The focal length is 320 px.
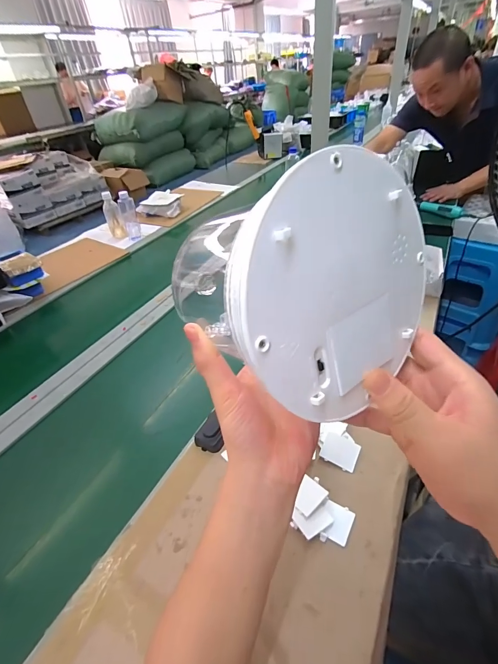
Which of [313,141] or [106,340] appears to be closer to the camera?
[106,340]

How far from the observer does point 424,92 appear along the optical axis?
118.1 cm

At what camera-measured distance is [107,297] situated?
1.174 m

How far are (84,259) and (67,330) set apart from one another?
26.1cm

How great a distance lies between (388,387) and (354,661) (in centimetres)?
34.5

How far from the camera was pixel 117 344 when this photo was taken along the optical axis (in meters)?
0.810

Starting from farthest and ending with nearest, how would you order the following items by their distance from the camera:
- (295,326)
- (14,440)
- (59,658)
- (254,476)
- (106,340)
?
1. (106,340)
2. (14,440)
3. (59,658)
4. (254,476)
5. (295,326)

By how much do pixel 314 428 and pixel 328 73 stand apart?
6.064 feet

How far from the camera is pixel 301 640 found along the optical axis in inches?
14.16

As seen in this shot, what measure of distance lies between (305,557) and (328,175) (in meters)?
0.450

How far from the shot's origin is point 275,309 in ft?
0.520

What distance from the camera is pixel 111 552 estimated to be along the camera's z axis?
0.441 meters

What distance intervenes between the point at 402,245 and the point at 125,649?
50.1 centimetres

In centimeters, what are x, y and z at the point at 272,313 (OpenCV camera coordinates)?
(1.2, -0.9, 15.8)

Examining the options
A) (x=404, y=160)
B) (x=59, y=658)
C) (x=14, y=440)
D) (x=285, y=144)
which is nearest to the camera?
(x=59, y=658)

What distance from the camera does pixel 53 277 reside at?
1.042 m

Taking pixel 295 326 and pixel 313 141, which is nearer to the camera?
pixel 295 326

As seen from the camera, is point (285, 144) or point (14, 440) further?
point (285, 144)

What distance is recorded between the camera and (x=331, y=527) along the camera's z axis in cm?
44.0

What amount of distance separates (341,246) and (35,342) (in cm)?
109.4

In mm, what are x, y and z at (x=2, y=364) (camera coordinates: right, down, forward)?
(-708, 94, 928)

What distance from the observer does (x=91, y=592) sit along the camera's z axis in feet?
1.336

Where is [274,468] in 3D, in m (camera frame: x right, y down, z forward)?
(0.018, 0.099, 0.234)
